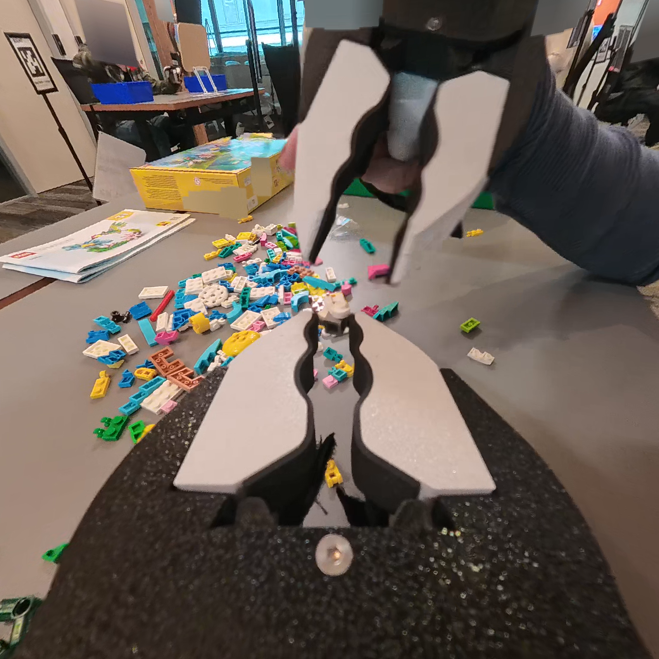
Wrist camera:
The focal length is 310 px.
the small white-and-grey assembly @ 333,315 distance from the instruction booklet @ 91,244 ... 430mm.
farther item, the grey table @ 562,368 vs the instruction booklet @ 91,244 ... The instruction booklet.
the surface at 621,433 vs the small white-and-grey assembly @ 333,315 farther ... The surface at 621,433.
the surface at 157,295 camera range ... 311mm.
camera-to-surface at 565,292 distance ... 295mm.
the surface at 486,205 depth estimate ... 465mm.
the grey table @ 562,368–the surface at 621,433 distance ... 52mm.
